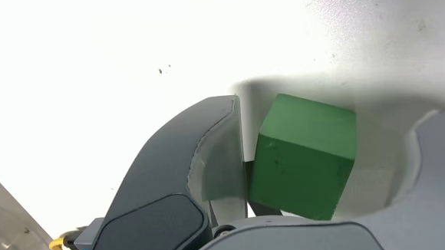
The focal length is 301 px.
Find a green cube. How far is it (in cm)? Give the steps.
Pixel: (303, 155)
Opposite edges: (256, 146), (351, 168)
Size in pixels = sqrt((351 - 256)^2 + (168 - 146)^2) = 98 px
Actual size: about 3.9 cm
Distance = focal length * actual size / size in pixels = 301 * 3.9 / 98 = 12.0 cm
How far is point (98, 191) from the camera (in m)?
0.263
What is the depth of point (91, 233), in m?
0.271
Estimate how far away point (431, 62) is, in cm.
12.4
